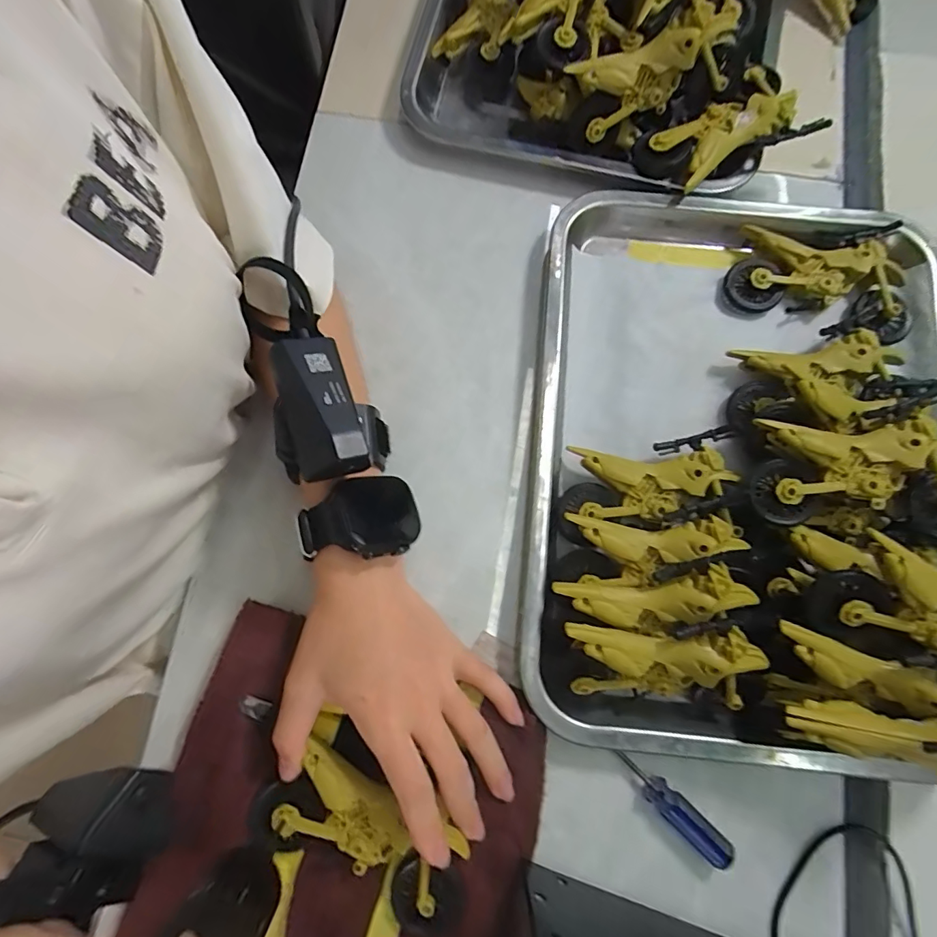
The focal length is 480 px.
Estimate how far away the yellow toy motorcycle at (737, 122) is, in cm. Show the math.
Edge pixels: (681, 193), (830, 121)
Real span ~ 11.5 cm
Apparent span = sqrt((830 - 681)**2 + (193 - 121)**2) = 165 px
Distance = focal length * real span / apparent span = 480 * 11.5 / 165 = 33.5 cm
